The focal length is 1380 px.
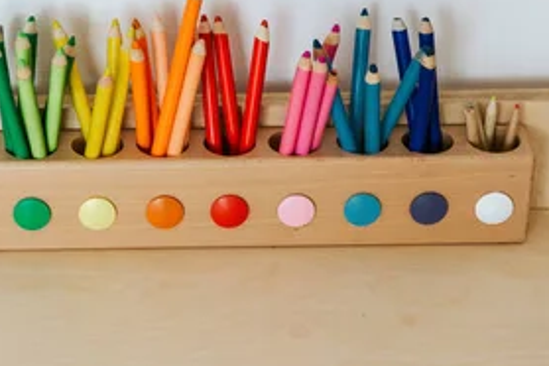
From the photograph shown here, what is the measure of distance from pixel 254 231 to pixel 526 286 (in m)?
0.18

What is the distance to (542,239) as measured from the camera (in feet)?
3.17

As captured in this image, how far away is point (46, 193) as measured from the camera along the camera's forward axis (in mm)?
918

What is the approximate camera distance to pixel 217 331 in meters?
0.88

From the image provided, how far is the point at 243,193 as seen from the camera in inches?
36.4

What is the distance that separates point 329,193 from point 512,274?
134mm

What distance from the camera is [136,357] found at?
0.85 meters

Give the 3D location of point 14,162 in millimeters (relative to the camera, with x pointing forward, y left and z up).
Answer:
(910, 172, 14)

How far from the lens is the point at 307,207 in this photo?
3.05ft

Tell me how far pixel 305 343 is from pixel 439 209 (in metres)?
0.14

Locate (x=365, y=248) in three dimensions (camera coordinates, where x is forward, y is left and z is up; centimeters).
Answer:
(95, -6, -5)

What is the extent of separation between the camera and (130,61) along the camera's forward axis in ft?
2.93

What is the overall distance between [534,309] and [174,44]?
0.30m

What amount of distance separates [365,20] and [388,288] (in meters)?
0.18

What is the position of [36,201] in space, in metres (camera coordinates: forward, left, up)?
(0.92, 0.16, -0.01)

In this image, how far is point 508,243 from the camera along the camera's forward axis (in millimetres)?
955

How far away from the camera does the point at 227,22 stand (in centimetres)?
94

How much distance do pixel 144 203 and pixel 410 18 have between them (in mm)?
219
